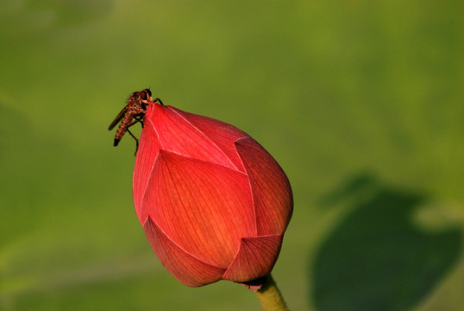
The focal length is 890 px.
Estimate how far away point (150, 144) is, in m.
0.251
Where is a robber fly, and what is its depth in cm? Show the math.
Pixel: (132, 114)
Endpoints: (113, 144), (148, 89)
Span in pixels = √((148 − 113)² + (144 − 89)²) = 65 px
Physical span ≈ 2.1 cm
Depth = focal length × physical span ÷ span in pixels = 890 × 2.1 ÷ 65 = 28.8 cm
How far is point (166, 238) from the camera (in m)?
0.248
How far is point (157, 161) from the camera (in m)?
0.246
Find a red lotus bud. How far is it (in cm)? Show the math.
Pixel: (209, 199)
Endpoints: (150, 102), (257, 276)
Span in pixels = √((257 − 150)² + (276 − 102)²) = 204 px
Physical span ≈ 5.7 cm
Depth = focal length × physical span ÷ span in pixels = 890 × 5.7 ÷ 204 = 24.9 cm
